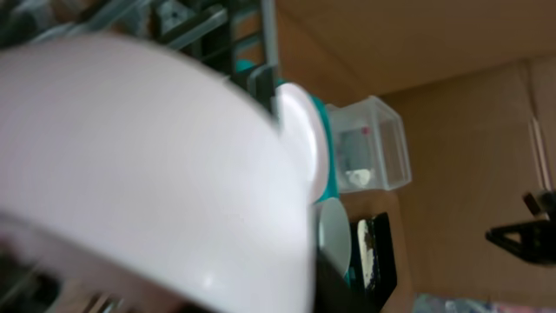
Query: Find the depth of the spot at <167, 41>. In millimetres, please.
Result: 232 mm
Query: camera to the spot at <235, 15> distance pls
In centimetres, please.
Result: 26 cm
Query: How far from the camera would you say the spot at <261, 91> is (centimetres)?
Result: 24 cm
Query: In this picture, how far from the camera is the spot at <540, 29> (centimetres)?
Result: 72 cm
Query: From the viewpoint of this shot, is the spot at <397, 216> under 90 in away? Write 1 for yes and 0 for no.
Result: 1
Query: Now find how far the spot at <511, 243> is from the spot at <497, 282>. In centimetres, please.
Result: 64 cm
